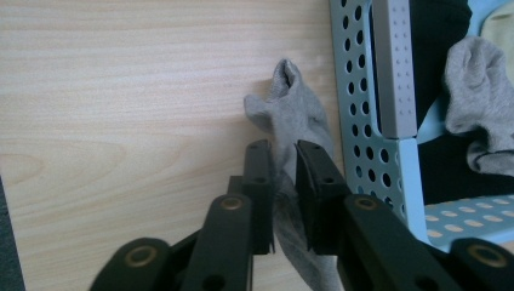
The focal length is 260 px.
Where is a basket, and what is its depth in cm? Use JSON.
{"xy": [378, 148], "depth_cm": 15.4}
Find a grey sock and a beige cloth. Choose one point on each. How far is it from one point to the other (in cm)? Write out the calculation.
Grey sock: at (480, 108), depth ≈ 21.3 cm
Beige cloth: at (498, 23), depth ≈ 23.2 cm
Gap across the image ≈ 8.4 cm
Depth gap = 23.2 − 21.3 = 1.9 cm
Straight-line distance = √(gap across the image² + depth gap²) = √(8.4² + 1.9²) = 8.6 cm
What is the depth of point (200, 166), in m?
0.186
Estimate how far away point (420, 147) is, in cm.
21.9
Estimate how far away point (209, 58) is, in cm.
18.2
